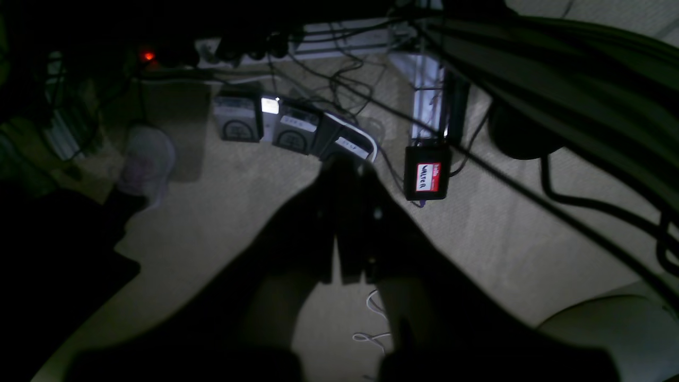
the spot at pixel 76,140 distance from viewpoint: 27.8 in
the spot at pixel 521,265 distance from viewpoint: 38.3 in
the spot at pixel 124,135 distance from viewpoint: 29.8 in
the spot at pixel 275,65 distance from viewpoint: 26.6 in
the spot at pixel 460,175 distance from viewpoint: 32.3 in
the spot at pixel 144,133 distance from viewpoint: 29.5 in
